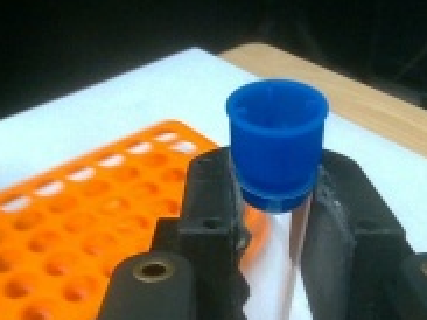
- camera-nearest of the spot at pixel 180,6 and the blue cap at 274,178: the blue cap at 274,178
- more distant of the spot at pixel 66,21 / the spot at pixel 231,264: the spot at pixel 66,21
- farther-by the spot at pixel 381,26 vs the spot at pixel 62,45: 0.21 meters
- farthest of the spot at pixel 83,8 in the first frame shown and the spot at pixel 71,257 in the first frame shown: the spot at pixel 83,8 in the first frame shown
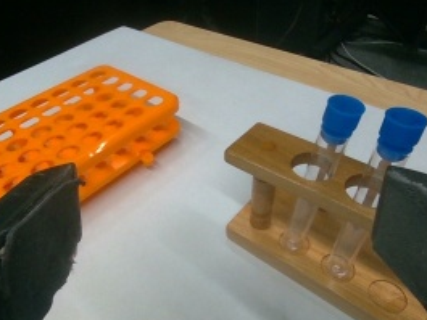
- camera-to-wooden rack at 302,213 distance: 0.21 meters
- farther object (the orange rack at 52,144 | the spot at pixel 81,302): the orange rack at 52,144
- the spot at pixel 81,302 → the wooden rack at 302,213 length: 0.15 meters
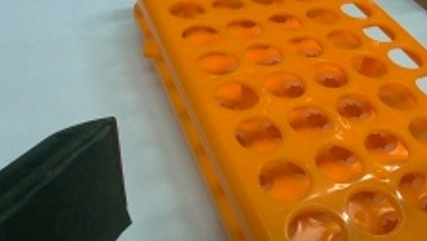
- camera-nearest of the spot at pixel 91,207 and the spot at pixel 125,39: the spot at pixel 91,207
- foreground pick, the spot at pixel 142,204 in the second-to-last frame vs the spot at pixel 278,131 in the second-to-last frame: the spot at pixel 278,131 in the second-to-last frame
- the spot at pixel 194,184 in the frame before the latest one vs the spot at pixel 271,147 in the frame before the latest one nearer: the spot at pixel 271,147 in the frame before the latest one
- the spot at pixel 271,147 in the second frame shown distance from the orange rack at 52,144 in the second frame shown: 0.18 meters
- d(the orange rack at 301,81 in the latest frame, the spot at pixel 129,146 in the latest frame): 0.09 meters
